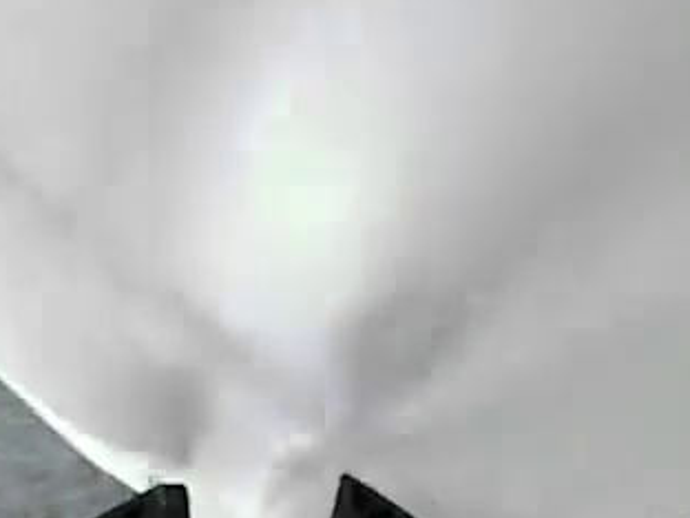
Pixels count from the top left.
### If you stretched a string from the white cloth near [432, 167] straight to the point at [56, 91], how long would it be?
a: 45 millimeters b: 24 millimeters
a

### Where along the depth axis is the point at [166, 83], counting from the camera?
a: 110 millimeters b: 74 millimeters
a

### Camera-to-white cloth near [432, 167] range?
a: 124 millimeters b: 31 millimeters c: 15 millimeters d: 62 millimeters
a

### Estimate the distance from the camera to the point at [348, 149].
a: 488 millimeters b: 242 millimeters c: 120 millimeters
c

### Does the point at [56, 91] appear deeper in the image than the point at [631, 311]?
a: No b: Yes
a

### Camera-to-point at [301, 89] range?
a: 524 millimeters b: 245 millimeters c: 54 millimeters d: 114 millimeters
d

